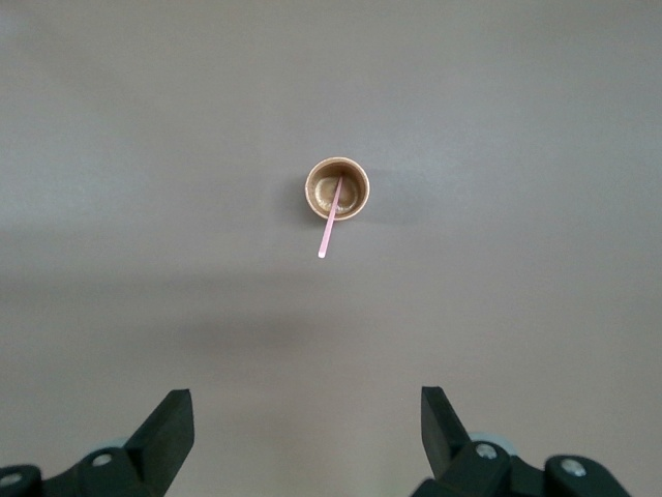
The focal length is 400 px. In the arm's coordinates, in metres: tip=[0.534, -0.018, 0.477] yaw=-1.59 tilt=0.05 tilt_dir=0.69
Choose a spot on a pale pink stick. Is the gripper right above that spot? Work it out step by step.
Pale pink stick: at (334, 206)
Spot straight below the gripper: (333, 264)
Offset right in the image ≈ 0.002 m
Offset up in the image ≈ 0.091 m
Image right, in the arm's axes = (cos(yaw), sin(yaw)) = (cos(-1.59), sin(-1.59)) = (-0.019, -1.000)
Image up, in the arm's axes = (-sin(yaw), cos(yaw)) = (1.000, -0.019)
Move = offset right × image right + offset up × image up = 0.002 × (-0.019, -1.000) + 0.091 × (1.000, -0.019) = (0.091, -0.004) m
Goal = tip + move = (0.534, -0.018) + (0.091, -0.004) = (0.625, -0.022) m
Distance to move = √(0.091² + (-0.004)²) = 0.091 m
Lined up (within 0.02 m)? 0.091 ≥ 0.02, so no
